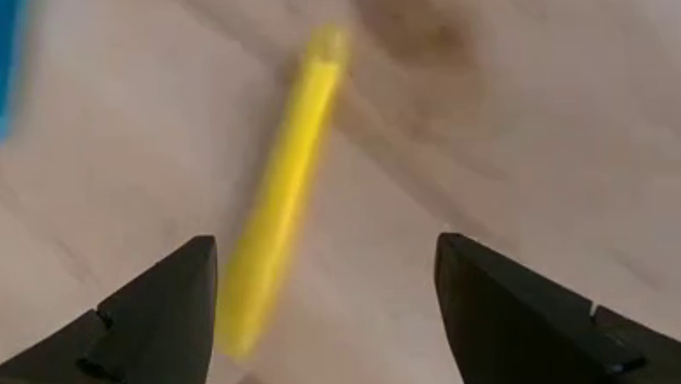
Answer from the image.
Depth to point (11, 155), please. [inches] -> 6.1 inches
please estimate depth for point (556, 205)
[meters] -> 0.141 meters
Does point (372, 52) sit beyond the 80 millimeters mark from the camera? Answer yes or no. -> Yes
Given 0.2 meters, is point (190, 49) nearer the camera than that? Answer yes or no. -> Yes
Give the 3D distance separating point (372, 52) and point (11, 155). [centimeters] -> 10.8 centimeters
